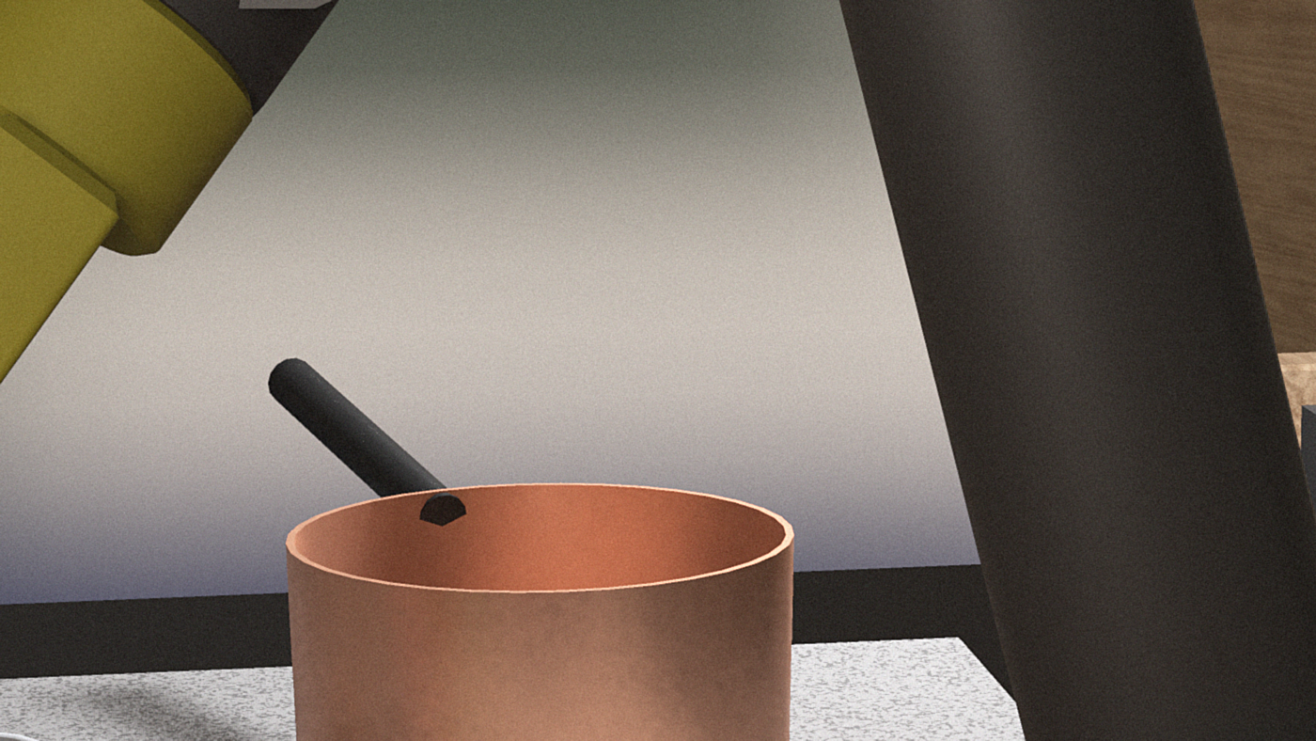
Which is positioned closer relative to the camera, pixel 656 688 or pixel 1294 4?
pixel 656 688

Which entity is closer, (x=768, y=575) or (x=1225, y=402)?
(x=1225, y=402)

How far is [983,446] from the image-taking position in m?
0.874

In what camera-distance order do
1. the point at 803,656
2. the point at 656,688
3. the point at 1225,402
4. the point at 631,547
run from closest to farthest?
the point at 1225,402 < the point at 656,688 < the point at 631,547 < the point at 803,656

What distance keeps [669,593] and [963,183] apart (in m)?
0.691

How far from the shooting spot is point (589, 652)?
1.525 m

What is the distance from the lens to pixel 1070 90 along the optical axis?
846 mm

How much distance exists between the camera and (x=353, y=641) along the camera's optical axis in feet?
5.087

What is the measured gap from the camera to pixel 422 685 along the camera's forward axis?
1.535 meters

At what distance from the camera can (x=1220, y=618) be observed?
2.834 ft

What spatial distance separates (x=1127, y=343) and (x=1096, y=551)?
4.5 cm

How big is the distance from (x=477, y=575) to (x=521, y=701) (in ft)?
0.628

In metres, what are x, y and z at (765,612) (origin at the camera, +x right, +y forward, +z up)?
(0.041, 1.574, -0.093)

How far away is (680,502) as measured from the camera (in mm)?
1695

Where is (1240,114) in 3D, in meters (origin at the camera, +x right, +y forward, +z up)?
(0.824, 5.803, 0.362)

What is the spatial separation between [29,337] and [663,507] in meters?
0.799

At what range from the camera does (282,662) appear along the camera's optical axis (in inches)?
214.21

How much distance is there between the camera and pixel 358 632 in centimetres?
154.8

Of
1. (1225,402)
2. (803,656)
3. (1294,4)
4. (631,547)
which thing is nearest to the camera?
(1225,402)

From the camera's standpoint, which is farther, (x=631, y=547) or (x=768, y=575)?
(x=631, y=547)

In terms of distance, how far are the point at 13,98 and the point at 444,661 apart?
0.624m

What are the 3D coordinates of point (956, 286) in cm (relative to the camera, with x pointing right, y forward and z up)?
(6.3, 86.6, 1.8)

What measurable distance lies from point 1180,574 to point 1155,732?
0.114 ft
